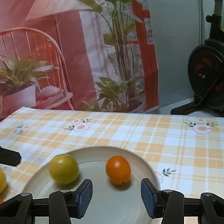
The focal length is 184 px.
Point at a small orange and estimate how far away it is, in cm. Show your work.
Pixel: (118, 170)
Edges: (113, 156), (123, 184)
Span in pixels = √((123 - 113)² + (184 - 156)²) = 30 px
Real span ≈ 4.3 cm
Depth = focal length · real span / span in pixels = 184 · 4.3 / 30 = 26.4 cm
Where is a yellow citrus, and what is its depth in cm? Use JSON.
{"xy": [64, 169], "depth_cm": 25.4}
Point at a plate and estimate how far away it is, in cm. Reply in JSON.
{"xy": [100, 211], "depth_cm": 22.5}
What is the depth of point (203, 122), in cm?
36.2
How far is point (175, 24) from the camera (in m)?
1.167
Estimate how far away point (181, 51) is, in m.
1.295
